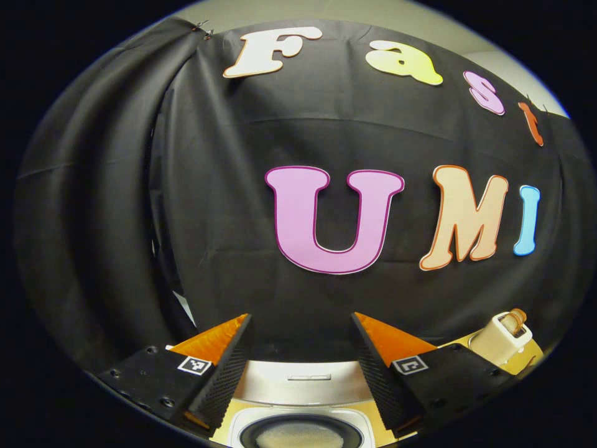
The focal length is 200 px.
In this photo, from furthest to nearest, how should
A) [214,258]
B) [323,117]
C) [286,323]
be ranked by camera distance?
1. [286,323]
2. [214,258]
3. [323,117]

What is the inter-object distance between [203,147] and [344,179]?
332 millimetres

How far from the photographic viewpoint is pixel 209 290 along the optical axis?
0.437 meters

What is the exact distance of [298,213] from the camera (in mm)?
434

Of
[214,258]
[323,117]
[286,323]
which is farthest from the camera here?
[286,323]

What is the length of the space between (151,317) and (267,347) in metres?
0.362

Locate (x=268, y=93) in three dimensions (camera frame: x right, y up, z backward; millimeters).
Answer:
(-74, 358, -378)

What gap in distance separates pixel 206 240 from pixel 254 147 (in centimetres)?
26.3

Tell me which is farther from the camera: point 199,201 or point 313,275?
point 313,275

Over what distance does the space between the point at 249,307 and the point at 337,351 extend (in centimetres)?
34.0

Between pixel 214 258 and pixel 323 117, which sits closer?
pixel 323 117

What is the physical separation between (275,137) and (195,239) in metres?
0.319

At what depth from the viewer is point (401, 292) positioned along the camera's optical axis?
17.78 inches

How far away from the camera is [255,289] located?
1.516 ft

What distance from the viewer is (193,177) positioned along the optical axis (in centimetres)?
39.1

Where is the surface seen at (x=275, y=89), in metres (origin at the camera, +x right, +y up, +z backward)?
(-0.059, 0.369, -0.374)

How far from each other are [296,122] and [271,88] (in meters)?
0.134

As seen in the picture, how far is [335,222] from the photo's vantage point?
0.428m

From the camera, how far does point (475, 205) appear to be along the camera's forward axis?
357 millimetres

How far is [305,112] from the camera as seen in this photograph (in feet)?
1.252

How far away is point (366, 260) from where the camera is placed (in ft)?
1.421

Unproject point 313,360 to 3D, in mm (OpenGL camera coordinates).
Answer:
(45, -520, -519)

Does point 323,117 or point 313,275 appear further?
point 313,275
